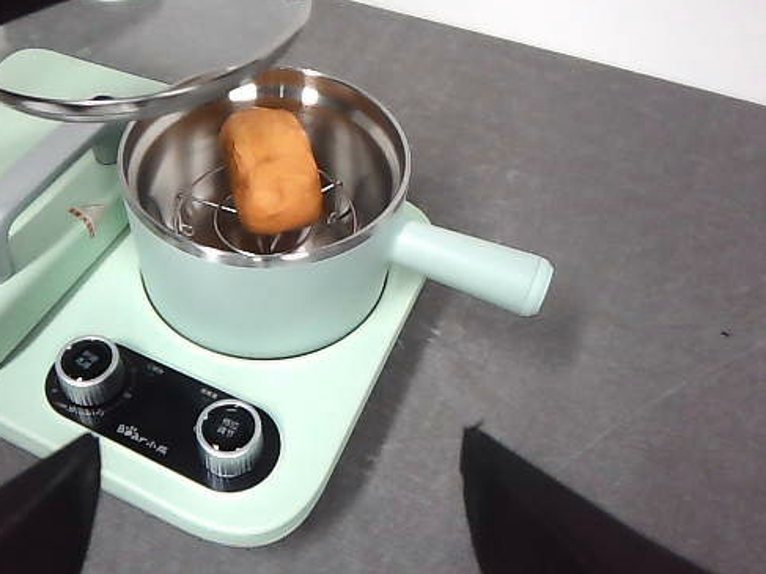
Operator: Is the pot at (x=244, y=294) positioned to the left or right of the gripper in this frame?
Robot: left
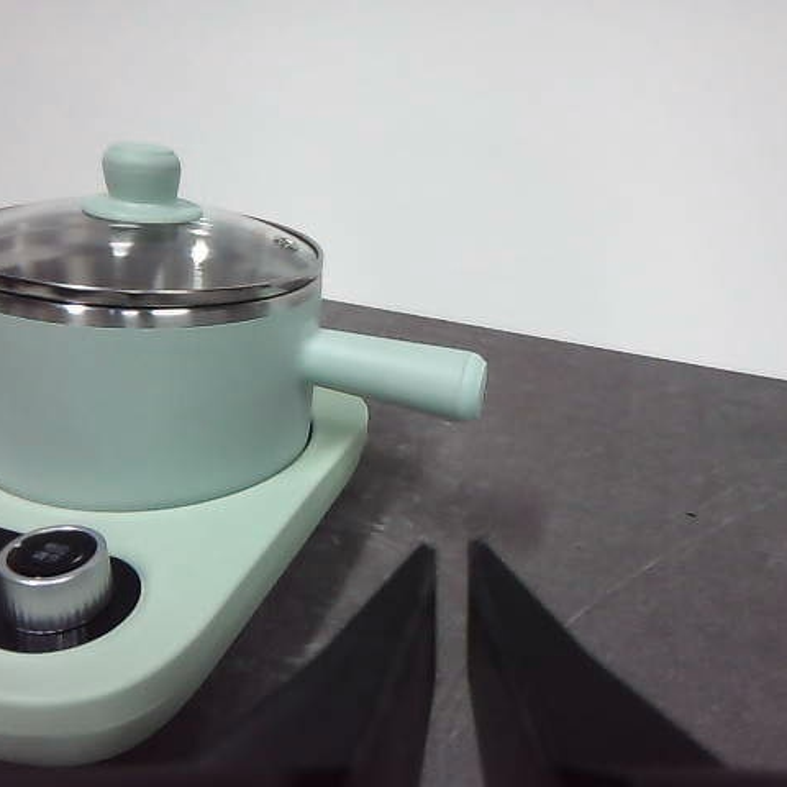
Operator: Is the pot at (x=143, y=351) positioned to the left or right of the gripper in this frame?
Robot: left
